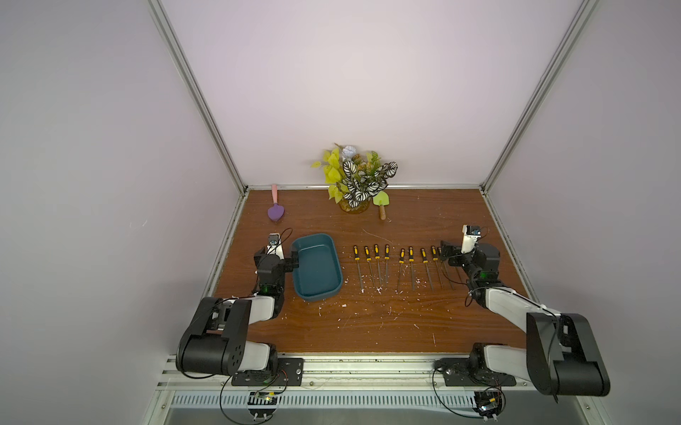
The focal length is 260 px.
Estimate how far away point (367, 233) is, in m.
1.074
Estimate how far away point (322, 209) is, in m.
1.156
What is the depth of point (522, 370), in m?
0.510
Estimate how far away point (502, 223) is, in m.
1.165
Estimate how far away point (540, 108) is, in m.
0.926
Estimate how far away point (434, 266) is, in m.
0.971
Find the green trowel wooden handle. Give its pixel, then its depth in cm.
(382, 199), 119.3 cm
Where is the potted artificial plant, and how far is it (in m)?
(352, 179), 0.901 m
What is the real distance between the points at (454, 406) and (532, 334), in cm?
40.4
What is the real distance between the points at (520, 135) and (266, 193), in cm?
110.9
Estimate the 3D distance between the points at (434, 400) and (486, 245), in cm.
45.3
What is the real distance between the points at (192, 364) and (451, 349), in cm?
70.1
